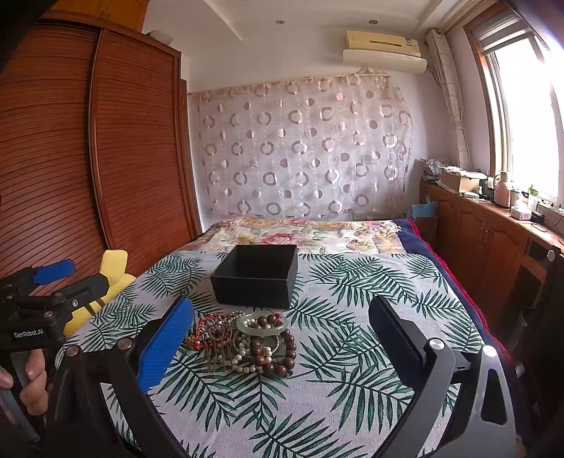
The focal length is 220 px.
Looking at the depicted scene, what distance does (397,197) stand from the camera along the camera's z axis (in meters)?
1.977

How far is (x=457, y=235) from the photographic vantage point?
125.9 centimetres

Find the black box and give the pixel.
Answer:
(256, 275)

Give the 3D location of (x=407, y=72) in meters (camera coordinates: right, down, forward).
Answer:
(1.320, -1.727, 1.478)

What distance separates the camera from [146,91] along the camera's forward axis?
0.854m

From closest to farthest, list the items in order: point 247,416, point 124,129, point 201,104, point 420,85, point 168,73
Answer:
point 247,416, point 124,129, point 168,73, point 420,85, point 201,104

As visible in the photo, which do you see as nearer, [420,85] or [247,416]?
[247,416]

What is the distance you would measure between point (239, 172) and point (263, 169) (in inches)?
10.51

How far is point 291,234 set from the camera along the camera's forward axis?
1.401 meters

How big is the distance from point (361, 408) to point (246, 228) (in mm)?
1412

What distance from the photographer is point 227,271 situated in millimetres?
393

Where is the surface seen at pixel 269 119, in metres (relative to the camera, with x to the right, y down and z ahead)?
(-0.121, -1.190, 1.965)

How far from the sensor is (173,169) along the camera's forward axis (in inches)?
49.18

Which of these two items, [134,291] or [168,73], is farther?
[168,73]

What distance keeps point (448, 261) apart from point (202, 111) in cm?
282.7

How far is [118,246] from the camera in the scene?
32.37 inches

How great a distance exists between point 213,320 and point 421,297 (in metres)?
0.339

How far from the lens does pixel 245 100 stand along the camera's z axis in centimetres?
191.8
